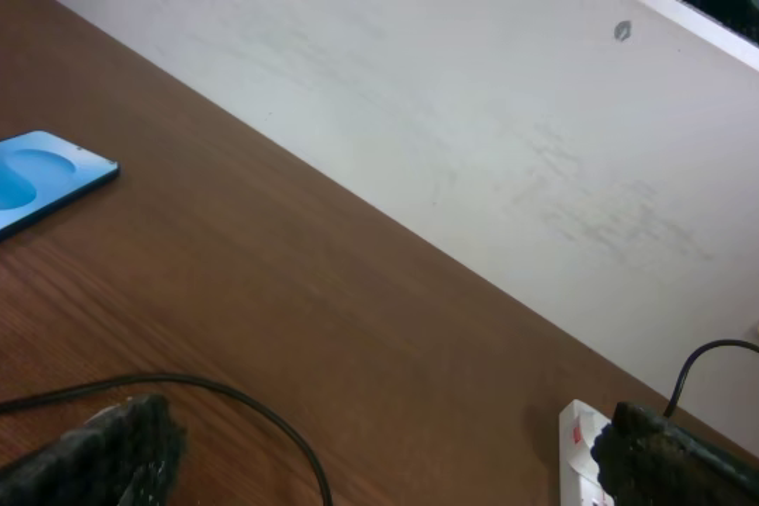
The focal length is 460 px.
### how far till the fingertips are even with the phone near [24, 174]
About 262 mm, forward only.

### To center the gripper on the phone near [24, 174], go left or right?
Left, I think.

